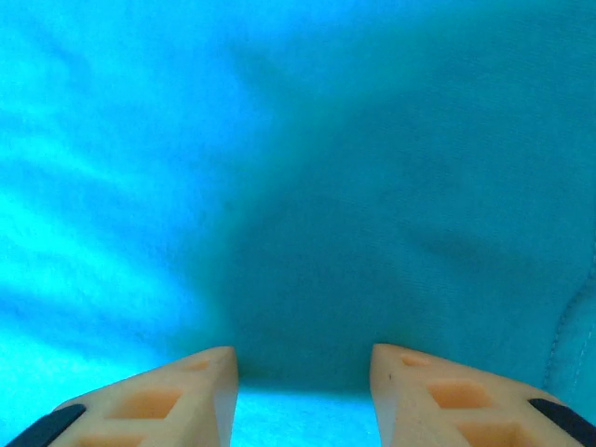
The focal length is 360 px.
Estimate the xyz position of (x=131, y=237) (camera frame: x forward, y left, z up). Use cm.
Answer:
(9.1, 4.2, -0.3)

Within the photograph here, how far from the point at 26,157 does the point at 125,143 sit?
3.0 centimetres

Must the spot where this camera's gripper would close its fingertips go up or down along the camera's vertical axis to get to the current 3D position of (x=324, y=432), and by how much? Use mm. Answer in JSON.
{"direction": "down", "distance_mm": 19}

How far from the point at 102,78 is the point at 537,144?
0.331 feet

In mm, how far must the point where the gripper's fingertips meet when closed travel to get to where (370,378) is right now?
18

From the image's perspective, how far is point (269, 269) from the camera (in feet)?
0.286

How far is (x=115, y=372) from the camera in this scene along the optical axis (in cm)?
9.8

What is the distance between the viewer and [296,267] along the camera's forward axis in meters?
0.086

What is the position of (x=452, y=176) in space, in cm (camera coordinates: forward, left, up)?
(7.8, -3.2, 1.0)

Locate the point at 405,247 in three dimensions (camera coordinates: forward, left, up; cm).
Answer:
(8.2, -2.4, -0.5)

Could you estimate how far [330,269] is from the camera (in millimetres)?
85

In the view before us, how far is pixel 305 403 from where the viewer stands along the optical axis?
93 mm

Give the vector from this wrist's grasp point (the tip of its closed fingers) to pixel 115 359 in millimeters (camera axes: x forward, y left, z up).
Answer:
(3, 51, -1)

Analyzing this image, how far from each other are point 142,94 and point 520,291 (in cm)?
10.1

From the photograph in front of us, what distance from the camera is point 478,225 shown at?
0.259 feet

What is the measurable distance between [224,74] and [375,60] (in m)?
0.034

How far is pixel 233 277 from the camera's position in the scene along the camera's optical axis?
0.291 ft

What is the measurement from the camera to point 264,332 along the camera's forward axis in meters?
0.091

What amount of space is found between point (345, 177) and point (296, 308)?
3.4 centimetres

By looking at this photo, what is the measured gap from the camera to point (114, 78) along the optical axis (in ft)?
0.282

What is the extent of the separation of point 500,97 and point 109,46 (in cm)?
8.9

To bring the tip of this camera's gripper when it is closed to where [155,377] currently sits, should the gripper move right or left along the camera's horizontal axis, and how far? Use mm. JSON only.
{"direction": "left", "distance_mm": 31}
